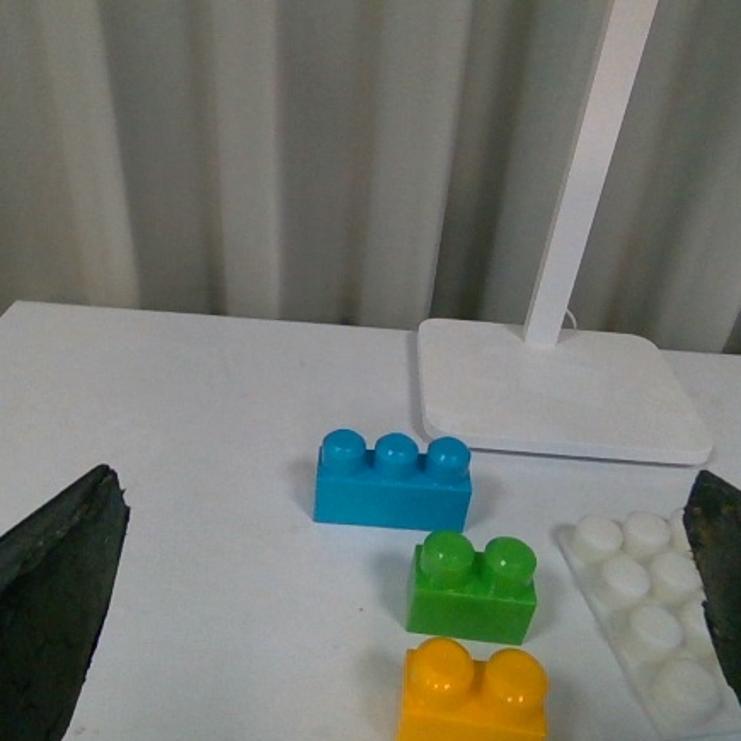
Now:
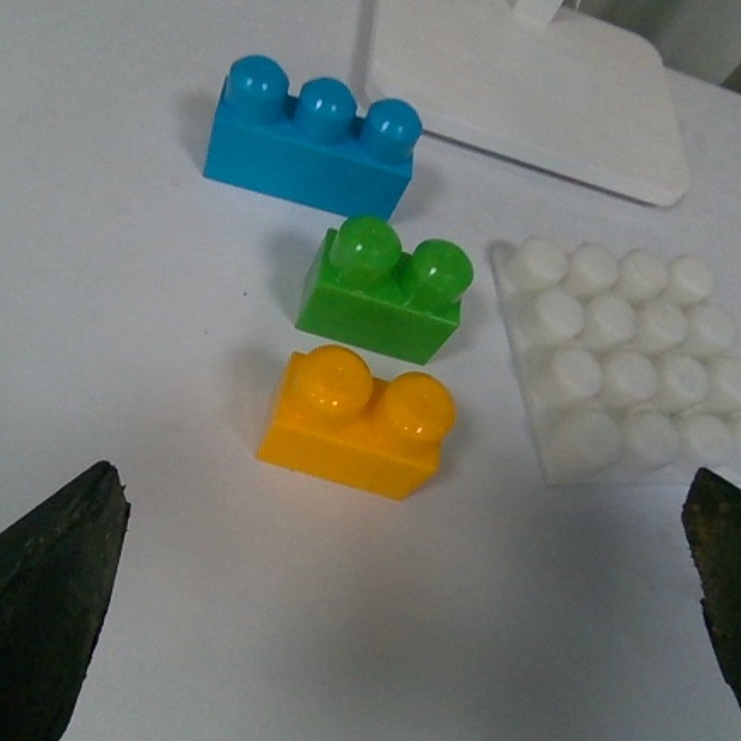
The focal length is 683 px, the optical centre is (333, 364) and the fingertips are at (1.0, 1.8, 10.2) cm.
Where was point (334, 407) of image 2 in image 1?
[446, 690]
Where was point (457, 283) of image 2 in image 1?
[524, 569]
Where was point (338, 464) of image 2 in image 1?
out of view
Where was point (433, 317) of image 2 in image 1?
[515, 601]
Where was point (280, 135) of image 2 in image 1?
[366, 480]
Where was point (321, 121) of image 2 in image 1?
[394, 465]
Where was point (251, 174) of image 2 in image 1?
[350, 513]
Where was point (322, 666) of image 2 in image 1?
out of view
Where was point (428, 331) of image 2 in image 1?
[515, 613]
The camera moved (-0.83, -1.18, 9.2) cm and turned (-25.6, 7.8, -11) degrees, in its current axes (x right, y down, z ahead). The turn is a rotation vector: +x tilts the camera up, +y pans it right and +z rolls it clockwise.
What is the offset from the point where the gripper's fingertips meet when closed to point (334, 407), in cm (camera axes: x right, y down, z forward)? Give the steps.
Match in image 1: (446, 690)
Lens distortion: small, but the shift is too small to rely on once the turn is undone
Depth by eye ≈ 23.0 cm
Right of the camera = (x − centre x) × depth ÷ focal length = (334 − 333) × 23.0 ÷ 683 = 0.0 cm
Down from the camera = (y − centre y) × depth ÷ focal length = (407 − 364) × 23.0 ÷ 683 = 1.4 cm
Offset = (right, down, depth) − fingertips = (0.0, 1.4, 23.0) − (1.0, 1.8, 10.2) = (-1.0, -0.4, 12.8) cm
If I closed now, would that point be between the fingertips? no
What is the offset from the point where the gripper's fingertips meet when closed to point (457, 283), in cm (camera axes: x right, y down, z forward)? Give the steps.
Match in image 1: (524, 569)
Lens distortion: small
With the camera's turn undone = (524, 569) rotated by (25.6, -7.8, 11) degrees = (410, 279)
Disparity in x = 410 − 457 = -47 px
Pixels from centre = 410 − 333 = 77 px
Depth = (focal length × move right − pixels from centre × move ahead) ÷ disparity = (683 × (-0.83) − 77 × 9.2) ÷ (-47) = (-566.89 − 708.4) ÷ (-47) = -1275.29 ÷ (-47) = 27.1 cm
Right of the camera = (x − centre x) × depth ÷ focal length = (457 − 333) × 27.1 ÷ 683 = 4.9 cm
Down from the camera = (y − centre y) × depth ÷ focal length = (283 − 364) × 27.1 ÷ 683 = -3.2 cm
Offset = (right, down, depth) − fingertips = (4.9, -3.2, 27.1) − (1.0, 1.8, 10.2) = (3.9, -5.0, 16.9) cm
If I closed now, would that point be between the fingertips? no
